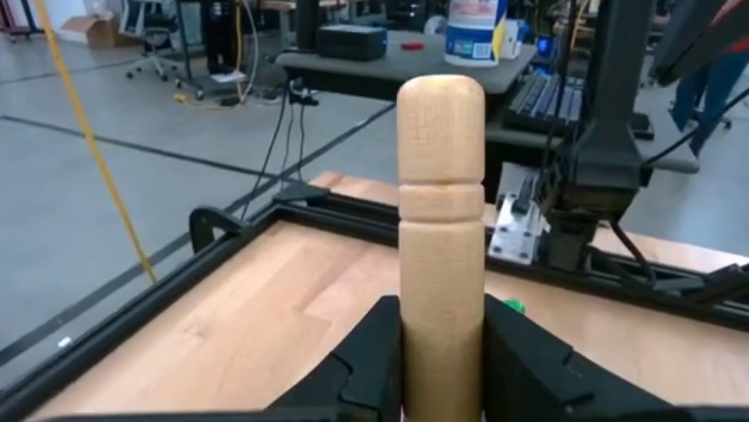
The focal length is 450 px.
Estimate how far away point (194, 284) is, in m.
0.475
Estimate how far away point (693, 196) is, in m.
2.887
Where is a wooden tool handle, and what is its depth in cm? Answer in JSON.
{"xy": [439, 99], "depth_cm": 8.6}
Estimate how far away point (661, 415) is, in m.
0.039
